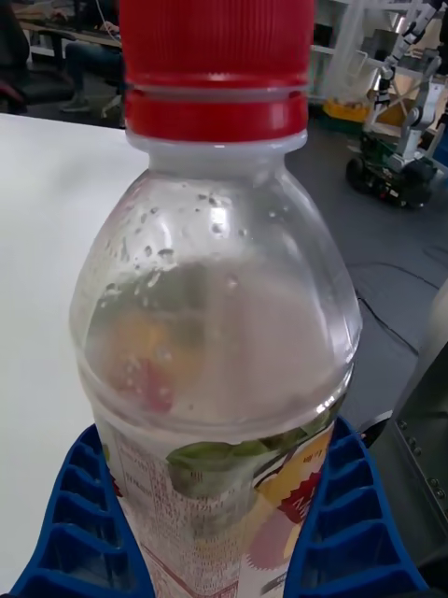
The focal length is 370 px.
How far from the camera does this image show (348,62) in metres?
4.320

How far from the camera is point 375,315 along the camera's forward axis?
5.937ft

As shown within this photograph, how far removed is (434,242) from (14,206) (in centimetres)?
269.3

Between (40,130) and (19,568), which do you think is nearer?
(19,568)

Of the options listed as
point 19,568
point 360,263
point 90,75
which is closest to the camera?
point 19,568

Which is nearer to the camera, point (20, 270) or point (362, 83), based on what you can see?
point (20, 270)

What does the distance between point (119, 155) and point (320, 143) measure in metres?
4.004

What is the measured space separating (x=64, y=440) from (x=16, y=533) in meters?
0.050

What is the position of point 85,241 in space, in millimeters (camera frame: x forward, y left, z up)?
(387, 145, 63)

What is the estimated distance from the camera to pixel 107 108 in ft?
11.403

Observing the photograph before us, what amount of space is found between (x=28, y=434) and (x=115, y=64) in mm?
3597

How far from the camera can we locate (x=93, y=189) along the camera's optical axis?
1.591 feet

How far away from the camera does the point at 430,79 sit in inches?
104.04

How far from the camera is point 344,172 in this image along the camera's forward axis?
3408 mm

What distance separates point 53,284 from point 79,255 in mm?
51

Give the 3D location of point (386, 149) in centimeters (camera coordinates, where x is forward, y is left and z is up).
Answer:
(324.1, -145.9, 135.2)

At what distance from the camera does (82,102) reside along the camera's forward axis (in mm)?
3333

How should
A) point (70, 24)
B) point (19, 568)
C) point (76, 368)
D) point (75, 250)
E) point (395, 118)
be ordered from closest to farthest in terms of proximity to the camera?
point (19, 568)
point (76, 368)
point (75, 250)
point (70, 24)
point (395, 118)

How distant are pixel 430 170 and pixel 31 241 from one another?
3.188 meters

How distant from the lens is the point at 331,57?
445.4cm

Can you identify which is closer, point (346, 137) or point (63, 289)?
point (63, 289)

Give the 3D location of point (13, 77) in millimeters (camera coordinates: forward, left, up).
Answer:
(2173, 1250, 1338)

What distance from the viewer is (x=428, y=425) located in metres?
0.311
